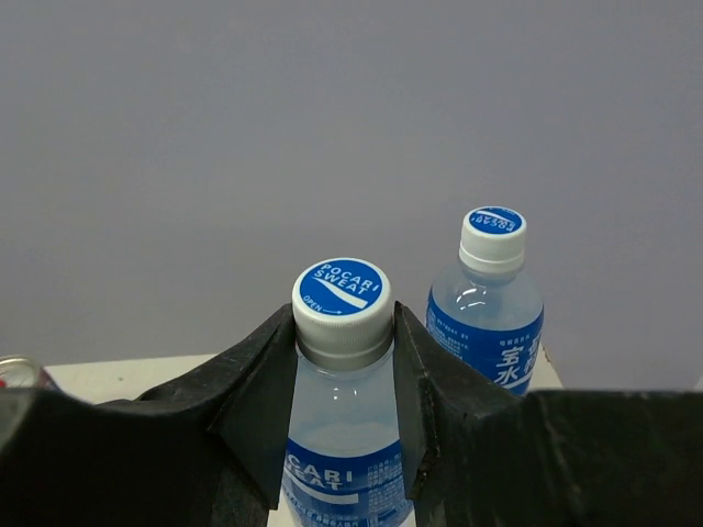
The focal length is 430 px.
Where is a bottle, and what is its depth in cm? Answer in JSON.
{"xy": [484, 304], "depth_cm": 21.5}
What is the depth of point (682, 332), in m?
0.61
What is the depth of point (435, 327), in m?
0.23
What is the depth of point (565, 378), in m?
0.66
